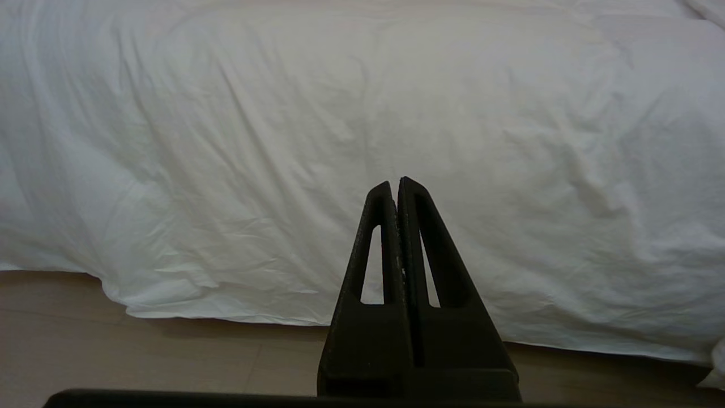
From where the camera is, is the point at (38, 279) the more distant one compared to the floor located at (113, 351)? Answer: yes
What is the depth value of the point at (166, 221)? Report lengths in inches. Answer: 22.0 inches from the camera.
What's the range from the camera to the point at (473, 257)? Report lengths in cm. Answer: Roughly 50.4 centimeters.
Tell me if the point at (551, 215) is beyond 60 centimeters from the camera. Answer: no
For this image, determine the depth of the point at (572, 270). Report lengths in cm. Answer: I'd say 49.5 centimeters.
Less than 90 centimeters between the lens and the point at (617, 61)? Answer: yes
